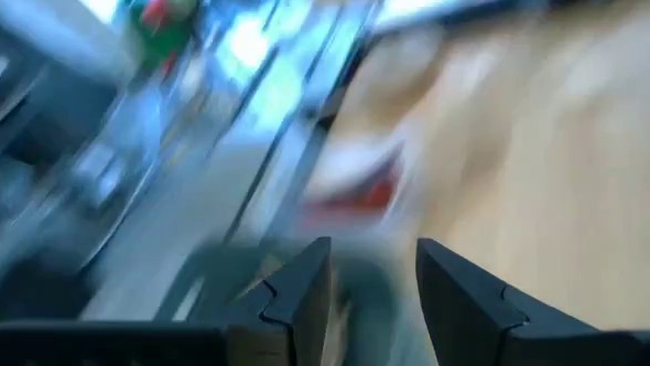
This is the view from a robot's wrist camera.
**Question:** Tell me how far it is between the spot at (53,49) and the spot at (7,225). Measure in feet. A rough figure will do.
**Answer:** 5 feet

**Question:** How far off is the spot at (53,49) from whoever took this picture, in feet? A rough figure will do.
**Answer:** 9 feet

**Question:** When you look at this picture and think about how far things are from the camera, which would you say is nearer, the spot at (22,132) or the spot at (104,139)?
**Answer:** the spot at (22,132)

**Question:** What's the distance to the spot at (7,225) from the camera position, in feet? A rough figure will do.
**Answer:** 8 feet

**Question:** distance the spot at (508,122) and the spot at (120,265)
Measure in feet. A rough figure will do.
**Answer:** 9 feet

**Question:** I need the actual distance from the spot at (435,28) to the spot at (104,139), not the on-screen one. Measure in feet. A rough figure will do.
**Answer:** 11 feet

**Question:** The spot at (120,265) — depth, in feet? A rough figure will do.
**Answer:** 8 feet

**Question:** Estimate how far from the lens the spot at (435,28) is. Measure in feet. A rough figure will do.
**Answer:** 2 feet

